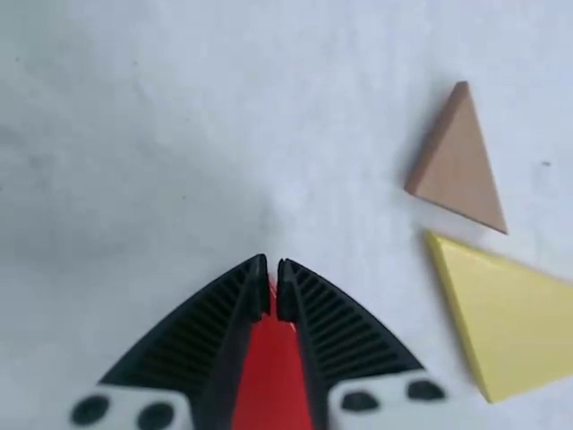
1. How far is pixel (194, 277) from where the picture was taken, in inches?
5.3
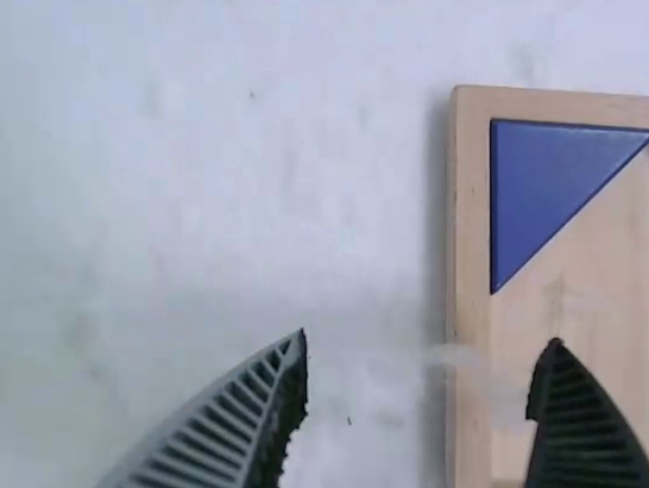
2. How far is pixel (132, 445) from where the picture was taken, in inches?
5.7
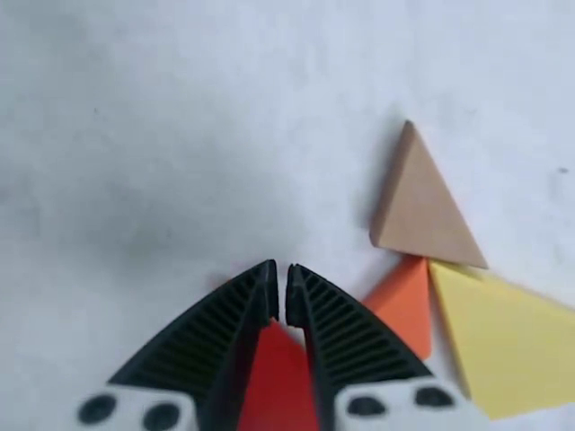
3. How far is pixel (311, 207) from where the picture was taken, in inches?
4.6
